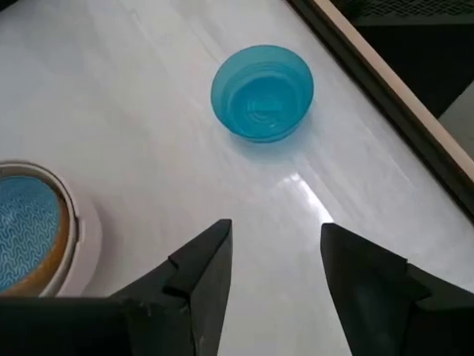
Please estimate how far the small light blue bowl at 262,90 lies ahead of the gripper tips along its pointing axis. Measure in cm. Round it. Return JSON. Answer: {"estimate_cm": 33}
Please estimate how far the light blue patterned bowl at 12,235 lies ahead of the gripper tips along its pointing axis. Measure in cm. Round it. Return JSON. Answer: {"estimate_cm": 18}
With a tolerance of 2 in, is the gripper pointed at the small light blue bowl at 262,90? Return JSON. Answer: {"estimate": true}
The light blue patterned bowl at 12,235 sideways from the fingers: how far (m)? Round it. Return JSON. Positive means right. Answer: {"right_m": -0.25}
